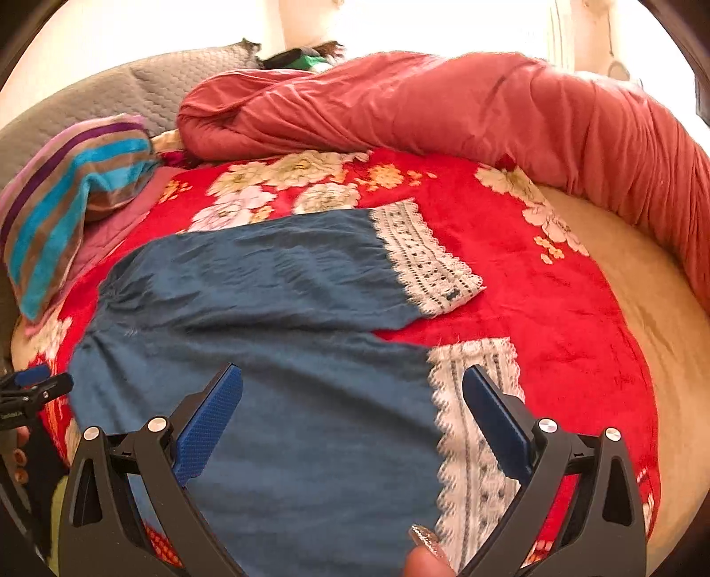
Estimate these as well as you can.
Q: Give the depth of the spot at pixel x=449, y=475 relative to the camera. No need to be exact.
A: It's roughly 14 centimetres from the lens.
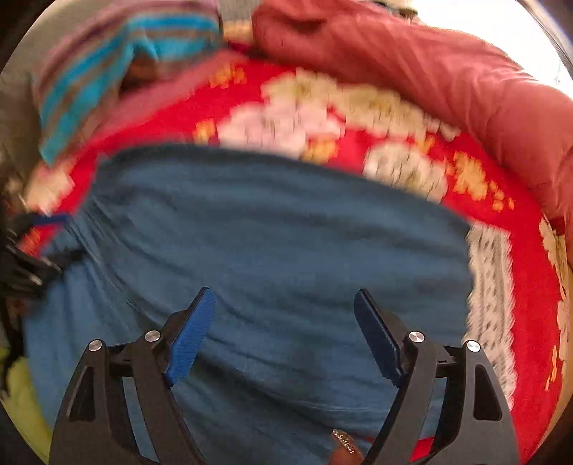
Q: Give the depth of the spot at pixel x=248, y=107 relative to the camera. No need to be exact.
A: It's roughly 30 centimetres from the lens.
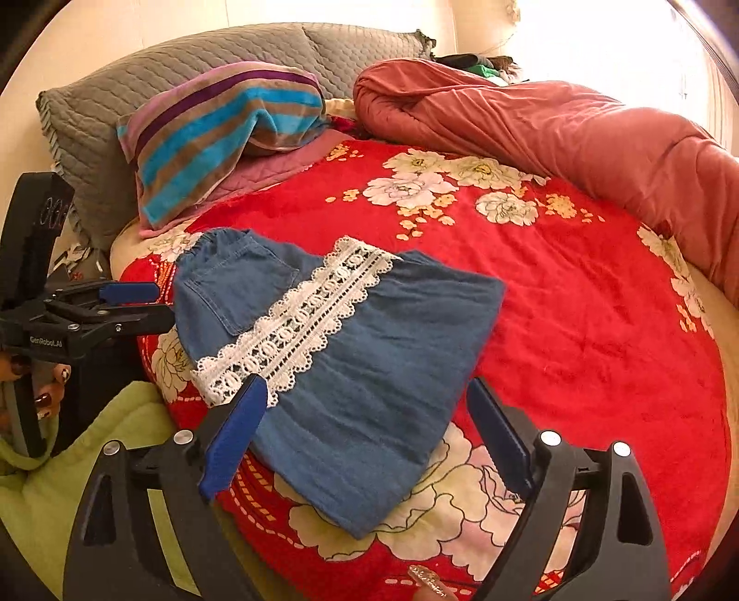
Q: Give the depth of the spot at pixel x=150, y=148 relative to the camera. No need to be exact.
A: It's roughly 44 centimetres from the lens.
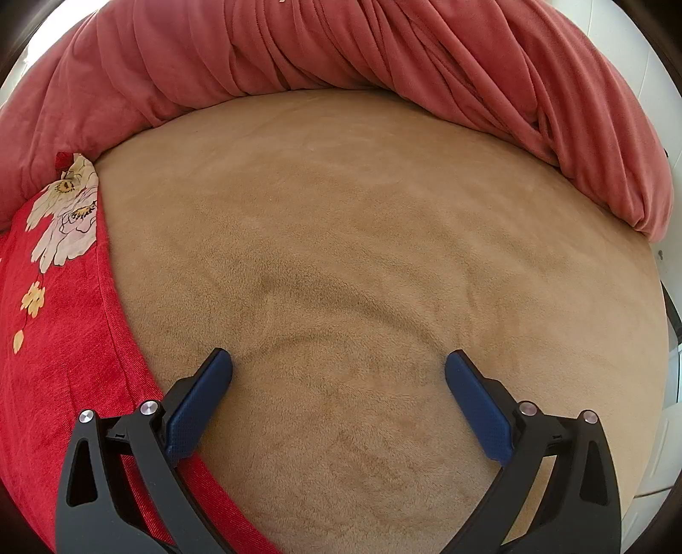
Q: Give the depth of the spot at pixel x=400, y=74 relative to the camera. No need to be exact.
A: It's roughly 20 centimetres from the lens.
